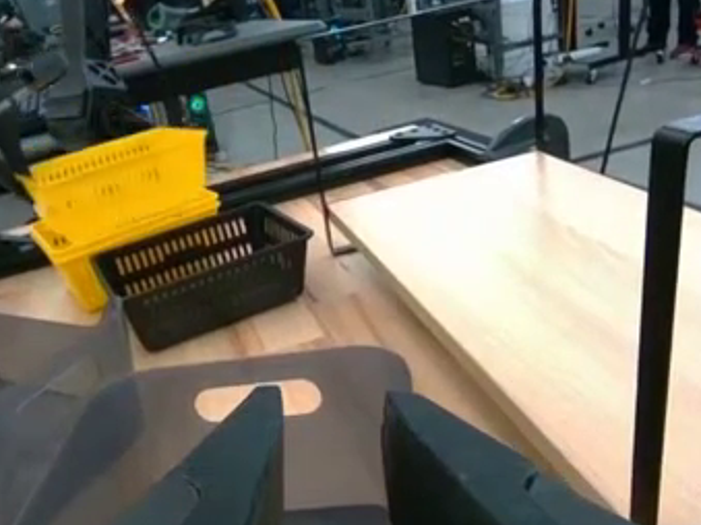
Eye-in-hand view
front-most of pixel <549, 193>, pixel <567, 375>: pixel <567, 375>
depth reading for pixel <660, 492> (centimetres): 25
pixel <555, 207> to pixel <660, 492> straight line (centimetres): 31
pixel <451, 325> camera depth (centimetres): 38
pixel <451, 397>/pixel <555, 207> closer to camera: pixel <451, 397>
